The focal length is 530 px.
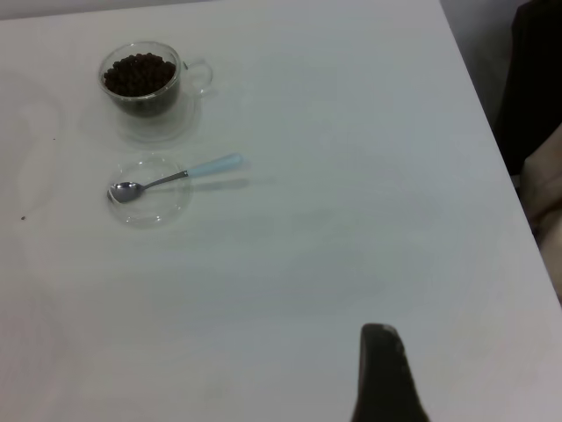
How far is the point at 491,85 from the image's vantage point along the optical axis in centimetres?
101.1

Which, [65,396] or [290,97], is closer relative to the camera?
[65,396]

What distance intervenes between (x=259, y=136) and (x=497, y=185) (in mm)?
262

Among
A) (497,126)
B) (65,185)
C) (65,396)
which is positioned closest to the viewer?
(65,396)

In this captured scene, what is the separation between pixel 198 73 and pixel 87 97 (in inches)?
5.38

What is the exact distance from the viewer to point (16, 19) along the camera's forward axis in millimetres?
731

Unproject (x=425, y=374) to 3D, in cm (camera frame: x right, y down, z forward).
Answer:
(12.9, 13.7, 46.6)

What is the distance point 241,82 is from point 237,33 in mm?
86

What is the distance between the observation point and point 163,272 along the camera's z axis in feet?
1.72

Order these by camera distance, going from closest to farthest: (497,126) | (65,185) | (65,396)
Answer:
1. (65,396)
2. (65,185)
3. (497,126)

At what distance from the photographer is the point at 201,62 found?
0.67m

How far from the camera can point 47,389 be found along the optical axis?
468 mm

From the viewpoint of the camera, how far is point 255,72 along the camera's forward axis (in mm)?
663

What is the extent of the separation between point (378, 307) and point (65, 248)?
315 millimetres

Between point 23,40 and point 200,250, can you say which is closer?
point 200,250

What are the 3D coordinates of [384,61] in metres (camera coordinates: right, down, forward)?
(0.133, -0.191, 0.665)

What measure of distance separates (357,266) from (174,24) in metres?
0.42

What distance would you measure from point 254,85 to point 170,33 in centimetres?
14.6

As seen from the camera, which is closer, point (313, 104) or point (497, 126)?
point (313, 104)

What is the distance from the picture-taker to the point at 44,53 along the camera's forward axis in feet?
2.27

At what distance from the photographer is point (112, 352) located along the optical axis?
48.4cm

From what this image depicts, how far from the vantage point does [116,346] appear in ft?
1.60

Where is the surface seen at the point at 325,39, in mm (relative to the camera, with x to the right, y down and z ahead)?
(62, -227, 689)
